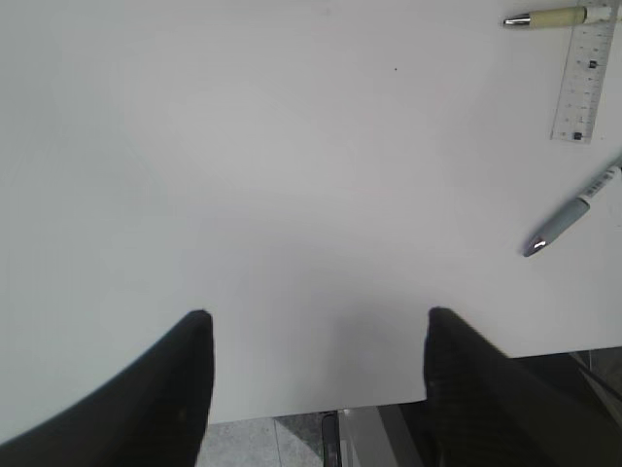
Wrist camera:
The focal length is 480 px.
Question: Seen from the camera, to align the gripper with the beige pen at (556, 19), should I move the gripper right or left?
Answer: right

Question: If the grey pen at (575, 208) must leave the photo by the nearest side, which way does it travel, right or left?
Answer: right

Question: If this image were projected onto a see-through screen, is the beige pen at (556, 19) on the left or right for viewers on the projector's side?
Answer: right

